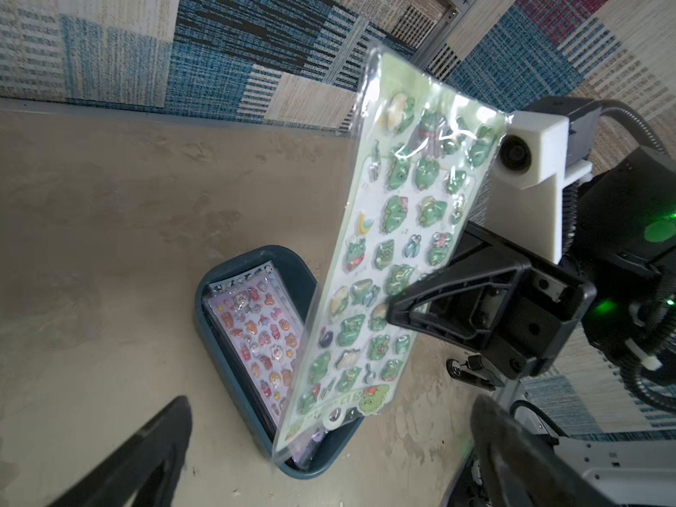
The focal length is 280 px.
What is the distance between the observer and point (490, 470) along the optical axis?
0.087m

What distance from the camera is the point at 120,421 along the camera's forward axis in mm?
276

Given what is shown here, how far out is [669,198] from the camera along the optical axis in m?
0.177

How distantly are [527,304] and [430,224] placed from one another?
8.0 centimetres

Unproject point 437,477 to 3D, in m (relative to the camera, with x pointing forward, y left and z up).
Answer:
(0.456, -0.155, -0.328)

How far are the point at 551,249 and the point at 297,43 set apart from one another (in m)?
0.544

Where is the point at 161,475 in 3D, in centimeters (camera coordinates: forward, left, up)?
(8.1, 5.0, -5.9)

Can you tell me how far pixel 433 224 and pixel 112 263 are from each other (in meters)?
0.364

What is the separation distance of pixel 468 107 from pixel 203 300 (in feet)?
1.024

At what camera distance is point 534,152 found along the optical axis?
144mm

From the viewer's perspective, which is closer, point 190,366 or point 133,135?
point 190,366

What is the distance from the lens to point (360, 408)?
0.202 m

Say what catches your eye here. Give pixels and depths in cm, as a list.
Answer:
- teal storage box (204, 319): 31.2 cm

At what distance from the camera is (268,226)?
1.596 feet

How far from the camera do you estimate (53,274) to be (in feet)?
0.968

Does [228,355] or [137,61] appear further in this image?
[137,61]

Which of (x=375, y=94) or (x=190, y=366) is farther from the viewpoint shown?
(x=190, y=366)

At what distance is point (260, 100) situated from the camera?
0.579 m
